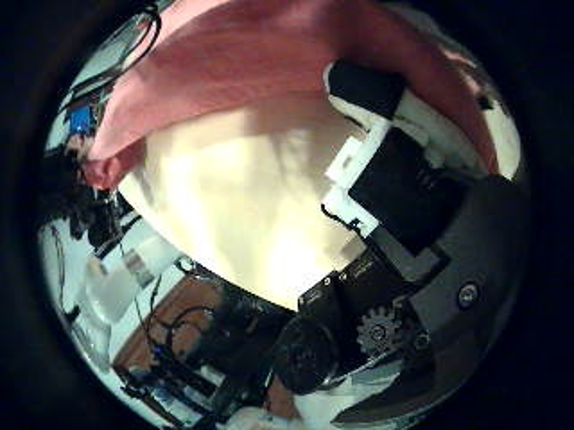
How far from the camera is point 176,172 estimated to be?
132mm

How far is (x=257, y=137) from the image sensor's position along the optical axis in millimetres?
86

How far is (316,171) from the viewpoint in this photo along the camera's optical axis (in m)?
0.084

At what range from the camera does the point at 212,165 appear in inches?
4.33

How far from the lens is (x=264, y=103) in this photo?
7.3cm

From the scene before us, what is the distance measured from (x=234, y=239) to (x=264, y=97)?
13.6 centimetres

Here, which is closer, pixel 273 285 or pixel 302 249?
pixel 302 249

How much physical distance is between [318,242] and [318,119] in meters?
0.091

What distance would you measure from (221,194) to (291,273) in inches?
4.28

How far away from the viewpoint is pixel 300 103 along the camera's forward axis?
68mm

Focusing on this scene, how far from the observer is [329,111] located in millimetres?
65

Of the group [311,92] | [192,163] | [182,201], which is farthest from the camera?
[182,201]

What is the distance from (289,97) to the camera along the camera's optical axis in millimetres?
68

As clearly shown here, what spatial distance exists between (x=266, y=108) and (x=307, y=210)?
7.7cm

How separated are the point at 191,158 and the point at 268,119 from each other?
91 millimetres

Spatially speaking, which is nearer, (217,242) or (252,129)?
(252,129)

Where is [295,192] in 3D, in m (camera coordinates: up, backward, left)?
(0.014, -0.096, -0.009)

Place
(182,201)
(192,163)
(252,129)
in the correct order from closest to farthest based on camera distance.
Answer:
(252,129), (192,163), (182,201)

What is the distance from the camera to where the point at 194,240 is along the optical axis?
0.186 meters

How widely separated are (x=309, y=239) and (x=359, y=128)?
0.289ft

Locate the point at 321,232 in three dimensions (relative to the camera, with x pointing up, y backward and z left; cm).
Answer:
(-1.6, -10.3, -3.1)

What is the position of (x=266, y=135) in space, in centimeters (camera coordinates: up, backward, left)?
(5.2, -8.4, 1.1)

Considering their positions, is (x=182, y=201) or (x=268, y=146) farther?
(x=182, y=201)
